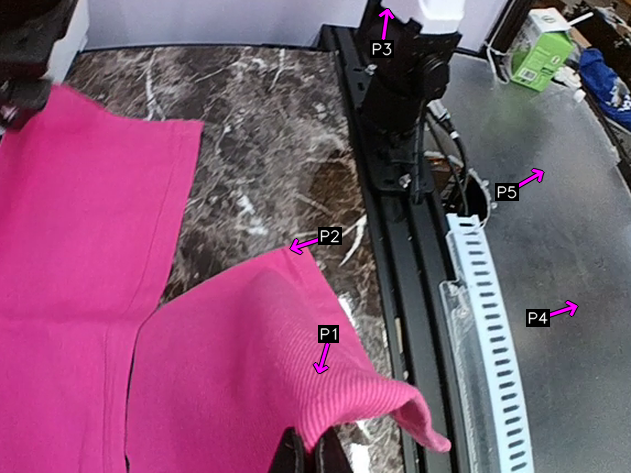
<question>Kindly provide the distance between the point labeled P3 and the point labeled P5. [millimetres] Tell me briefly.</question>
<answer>Roughly 309 mm.</answer>
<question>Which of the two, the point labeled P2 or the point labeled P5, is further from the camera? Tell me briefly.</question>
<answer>The point labeled P5 lies farther out.</answer>
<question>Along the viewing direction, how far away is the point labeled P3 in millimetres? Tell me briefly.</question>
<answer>The depth is 276 mm.</answer>
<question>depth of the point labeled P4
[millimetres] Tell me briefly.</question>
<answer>Roughly 345 mm.</answer>
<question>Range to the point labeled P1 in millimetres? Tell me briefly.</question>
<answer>I'd say 95 mm.</answer>
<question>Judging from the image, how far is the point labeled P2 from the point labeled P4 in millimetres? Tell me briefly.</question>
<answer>approx 315 mm</answer>
